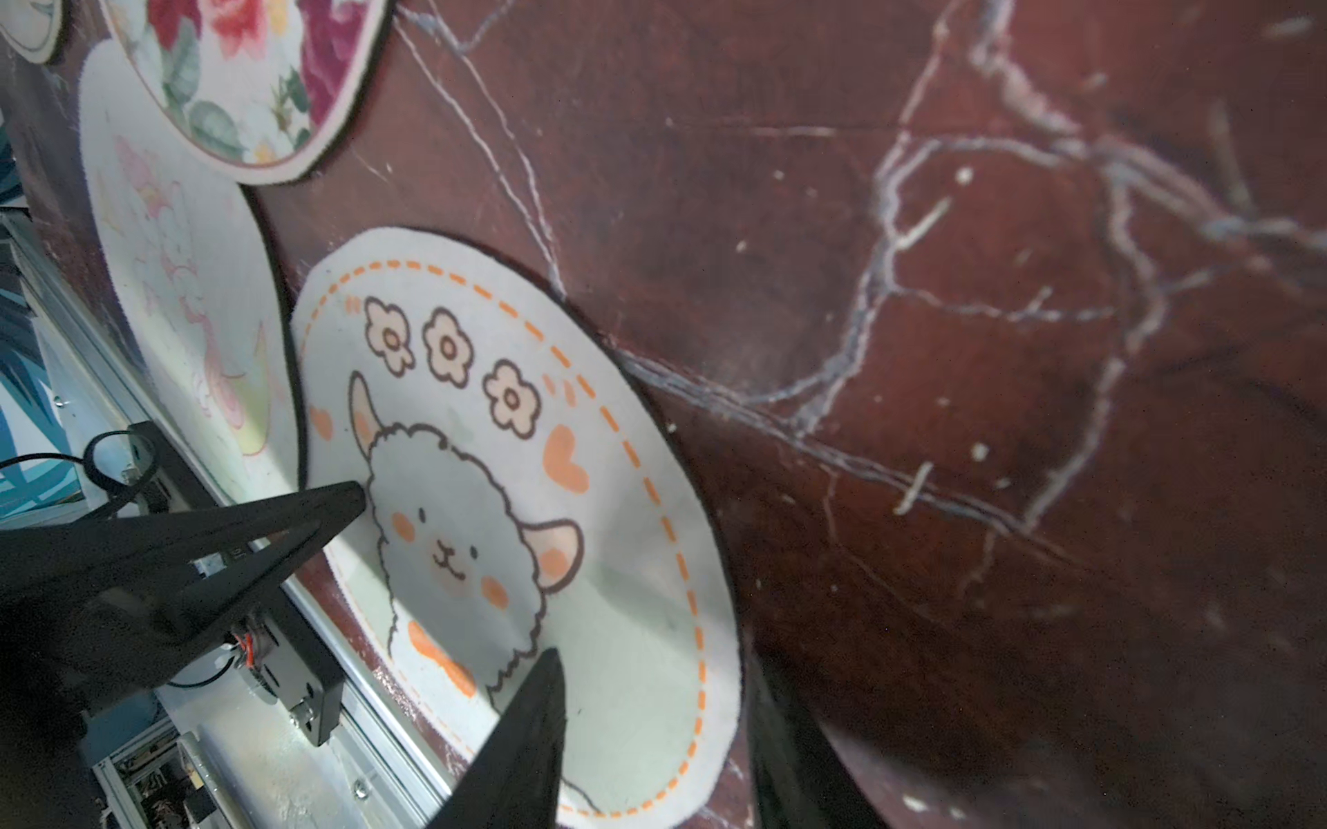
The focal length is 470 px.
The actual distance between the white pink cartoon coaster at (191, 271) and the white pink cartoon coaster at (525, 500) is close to 0.179 m.
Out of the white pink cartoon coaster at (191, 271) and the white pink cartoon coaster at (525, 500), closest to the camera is the white pink cartoon coaster at (525, 500).
